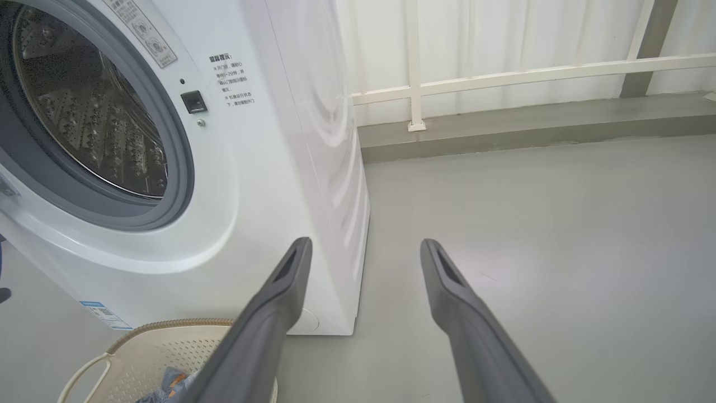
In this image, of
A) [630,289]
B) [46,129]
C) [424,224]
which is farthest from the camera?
[424,224]

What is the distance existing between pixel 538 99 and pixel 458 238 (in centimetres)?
78.1

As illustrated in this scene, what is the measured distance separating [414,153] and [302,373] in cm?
83.1

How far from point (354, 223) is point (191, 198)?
1.011ft

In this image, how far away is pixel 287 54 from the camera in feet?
0.941

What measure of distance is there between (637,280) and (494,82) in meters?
0.746

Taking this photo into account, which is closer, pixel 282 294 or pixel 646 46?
pixel 282 294

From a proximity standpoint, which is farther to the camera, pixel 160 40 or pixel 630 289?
pixel 630 289

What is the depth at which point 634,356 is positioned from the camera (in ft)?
1.314

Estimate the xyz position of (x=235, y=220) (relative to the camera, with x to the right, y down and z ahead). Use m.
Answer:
(-0.153, 0.025, 0.356)

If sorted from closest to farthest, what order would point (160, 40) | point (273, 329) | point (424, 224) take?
1. point (273, 329)
2. point (160, 40)
3. point (424, 224)

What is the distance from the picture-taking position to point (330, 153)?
1.416 ft

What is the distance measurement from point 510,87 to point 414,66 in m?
0.417

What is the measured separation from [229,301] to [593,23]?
4.272ft

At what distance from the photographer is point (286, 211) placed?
1.096 feet

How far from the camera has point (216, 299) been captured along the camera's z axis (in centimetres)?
47.3

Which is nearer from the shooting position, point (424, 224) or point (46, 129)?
point (46, 129)

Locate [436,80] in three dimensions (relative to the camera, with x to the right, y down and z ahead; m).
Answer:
(0.310, -0.457, 1.048)

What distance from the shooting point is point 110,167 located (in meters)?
0.479

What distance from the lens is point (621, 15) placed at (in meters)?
0.827

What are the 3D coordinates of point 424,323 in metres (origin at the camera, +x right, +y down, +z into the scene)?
(0.131, 0.228, 0.518)

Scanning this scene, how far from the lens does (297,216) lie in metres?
0.338

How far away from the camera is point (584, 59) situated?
3.013 ft
